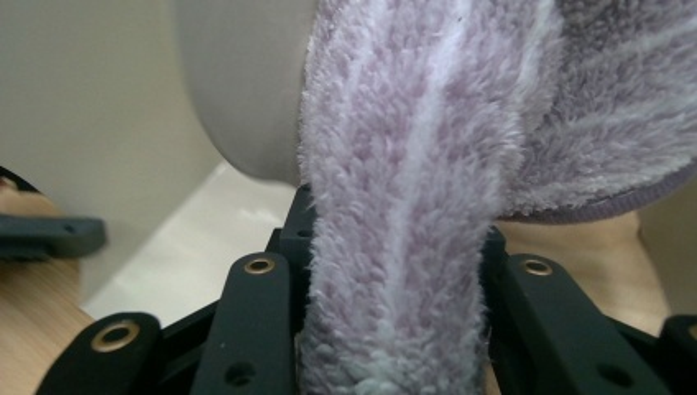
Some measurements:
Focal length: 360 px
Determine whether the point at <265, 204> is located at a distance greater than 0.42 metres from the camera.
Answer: no
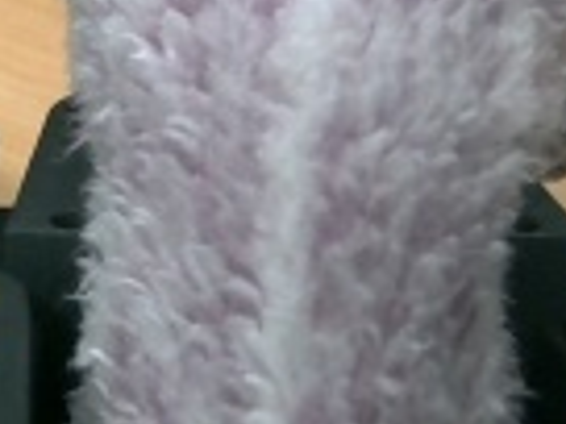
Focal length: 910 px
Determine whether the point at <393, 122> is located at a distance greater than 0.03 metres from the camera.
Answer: yes
